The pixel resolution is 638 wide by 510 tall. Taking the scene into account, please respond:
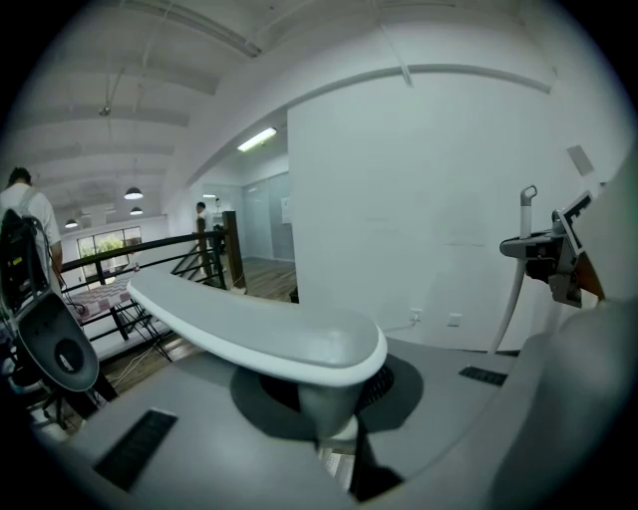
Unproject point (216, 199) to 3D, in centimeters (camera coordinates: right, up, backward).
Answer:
(-323.2, 168.7, -402.7)

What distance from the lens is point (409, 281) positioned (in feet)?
3.002

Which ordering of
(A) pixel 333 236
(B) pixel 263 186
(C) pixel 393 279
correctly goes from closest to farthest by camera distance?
(C) pixel 393 279
(A) pixel 333 236
(B) pixel 263 186

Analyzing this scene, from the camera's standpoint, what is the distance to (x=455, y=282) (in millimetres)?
762

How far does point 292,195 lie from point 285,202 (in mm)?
2872

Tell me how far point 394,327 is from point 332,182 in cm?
118.5

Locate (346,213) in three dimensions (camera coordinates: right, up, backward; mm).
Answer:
(185, 284, -1041)

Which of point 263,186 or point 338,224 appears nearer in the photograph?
point 338,224

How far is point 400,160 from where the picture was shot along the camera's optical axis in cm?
79.1

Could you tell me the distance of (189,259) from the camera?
2649 millimetres

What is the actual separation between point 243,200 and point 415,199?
529.4cm

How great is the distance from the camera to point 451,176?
2.185ft

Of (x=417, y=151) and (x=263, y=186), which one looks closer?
(x=417, y=151)

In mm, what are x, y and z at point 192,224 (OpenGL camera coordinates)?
(-3694, 840, -3571)

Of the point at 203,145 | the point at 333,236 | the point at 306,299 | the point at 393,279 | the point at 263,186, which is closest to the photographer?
the point at 393,279

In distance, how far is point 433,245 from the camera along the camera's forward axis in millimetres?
802

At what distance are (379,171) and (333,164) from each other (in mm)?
338

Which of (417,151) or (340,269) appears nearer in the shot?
(417,151)

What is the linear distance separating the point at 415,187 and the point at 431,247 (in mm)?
381

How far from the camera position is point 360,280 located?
108.7cm

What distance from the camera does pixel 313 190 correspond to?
1.129m

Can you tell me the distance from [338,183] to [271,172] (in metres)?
3.639

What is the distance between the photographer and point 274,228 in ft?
13.973
